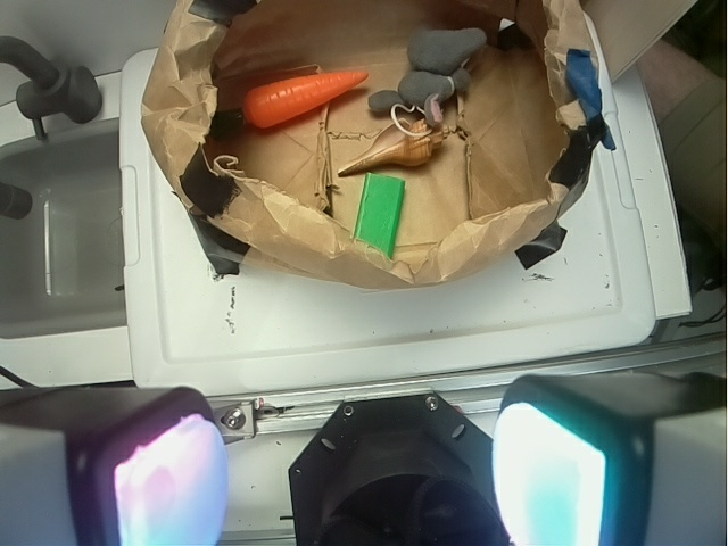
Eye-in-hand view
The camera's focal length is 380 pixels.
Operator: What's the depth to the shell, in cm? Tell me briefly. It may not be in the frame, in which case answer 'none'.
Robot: Its depth is about 27.3 centimetres.
